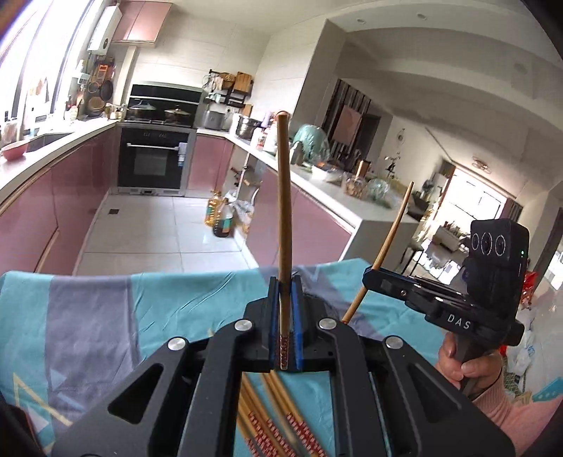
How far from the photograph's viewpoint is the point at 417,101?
255.9 centimetres

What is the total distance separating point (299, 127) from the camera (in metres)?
1.736

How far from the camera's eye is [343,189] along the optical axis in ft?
3.471

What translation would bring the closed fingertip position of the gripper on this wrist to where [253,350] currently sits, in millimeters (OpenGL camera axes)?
(-10, -9, 62)

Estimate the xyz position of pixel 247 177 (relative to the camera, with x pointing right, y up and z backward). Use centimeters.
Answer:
(-28.8, 40.6, -171.4)

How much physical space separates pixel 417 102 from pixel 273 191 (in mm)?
3211

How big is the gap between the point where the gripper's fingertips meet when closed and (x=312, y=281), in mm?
367

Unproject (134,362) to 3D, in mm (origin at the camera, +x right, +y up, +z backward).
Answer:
(-195, -177, -193)

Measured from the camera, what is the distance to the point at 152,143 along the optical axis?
1733 millimetres

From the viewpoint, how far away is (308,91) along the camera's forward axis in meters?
1.576

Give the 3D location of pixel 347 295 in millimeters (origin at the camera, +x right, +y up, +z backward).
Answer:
(149, -158, -474)

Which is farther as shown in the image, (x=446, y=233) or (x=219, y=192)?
(x=446, y=233)

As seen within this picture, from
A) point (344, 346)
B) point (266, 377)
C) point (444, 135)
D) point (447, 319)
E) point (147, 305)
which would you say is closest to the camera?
point (344, 346)

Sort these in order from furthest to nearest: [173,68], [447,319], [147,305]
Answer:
[173,68]
[147,305]
[447,319]

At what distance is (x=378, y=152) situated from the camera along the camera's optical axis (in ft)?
13.444

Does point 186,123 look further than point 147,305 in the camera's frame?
Yes

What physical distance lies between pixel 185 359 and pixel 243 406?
0.759 ft

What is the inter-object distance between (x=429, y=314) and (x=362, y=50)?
283.1cm

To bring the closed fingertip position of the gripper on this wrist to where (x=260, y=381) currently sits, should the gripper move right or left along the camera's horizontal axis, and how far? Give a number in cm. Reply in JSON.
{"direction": "left", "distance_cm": 3.0}

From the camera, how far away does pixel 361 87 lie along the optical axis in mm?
3058

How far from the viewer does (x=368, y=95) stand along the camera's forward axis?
3.296 meters

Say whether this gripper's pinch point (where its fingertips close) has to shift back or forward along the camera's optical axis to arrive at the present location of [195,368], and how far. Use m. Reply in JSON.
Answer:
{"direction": "back", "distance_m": 0.069}

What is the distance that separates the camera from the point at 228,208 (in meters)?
1.781

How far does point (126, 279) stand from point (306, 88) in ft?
6.055

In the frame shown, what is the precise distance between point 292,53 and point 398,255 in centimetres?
203.2

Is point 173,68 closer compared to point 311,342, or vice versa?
point 311,342

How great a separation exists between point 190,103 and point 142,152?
785mm
